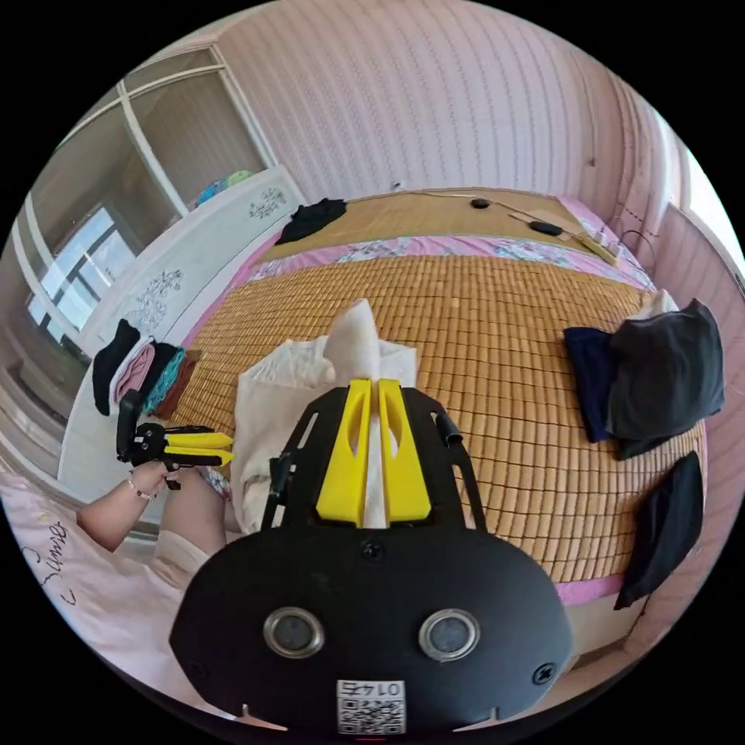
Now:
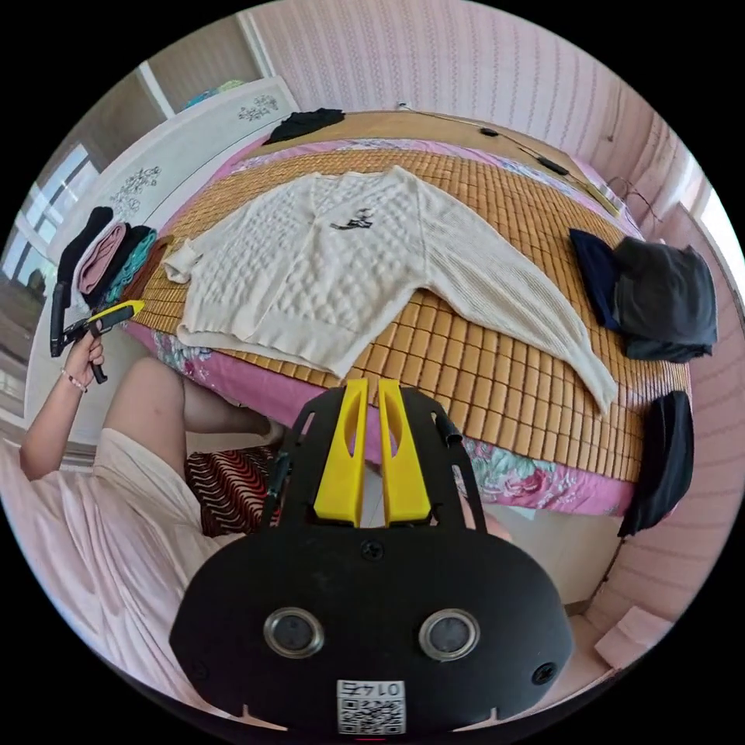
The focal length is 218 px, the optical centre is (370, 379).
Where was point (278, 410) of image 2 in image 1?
hidden
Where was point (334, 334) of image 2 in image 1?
hidden
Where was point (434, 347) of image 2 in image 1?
hidden
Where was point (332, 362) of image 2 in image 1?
hidden
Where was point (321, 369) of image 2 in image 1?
hidden
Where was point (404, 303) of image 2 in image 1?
hidden
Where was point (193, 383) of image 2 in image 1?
[232, 497]
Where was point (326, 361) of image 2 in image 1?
hidden
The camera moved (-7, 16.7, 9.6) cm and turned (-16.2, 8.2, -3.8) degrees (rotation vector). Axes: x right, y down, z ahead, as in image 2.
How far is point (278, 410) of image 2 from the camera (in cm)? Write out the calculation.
Match in image 1: hidden, so can't triangulate
Depth by eye ~ 33.6 cm
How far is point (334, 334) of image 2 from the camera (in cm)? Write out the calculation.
Match in image 1: hidden, so can't triangulate
Depth by eye ~ 32.8 cm
